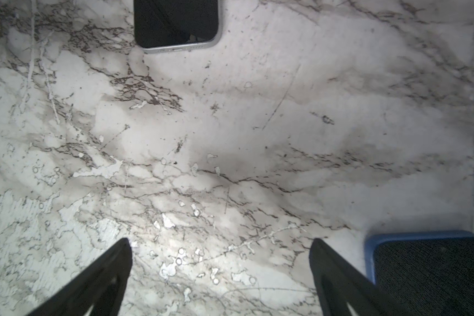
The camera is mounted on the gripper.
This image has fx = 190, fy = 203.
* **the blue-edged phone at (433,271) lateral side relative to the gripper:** right
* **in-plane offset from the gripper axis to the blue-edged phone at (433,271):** 5.5 in to the right; 1.4 in down
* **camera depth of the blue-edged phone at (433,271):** 4.8 in
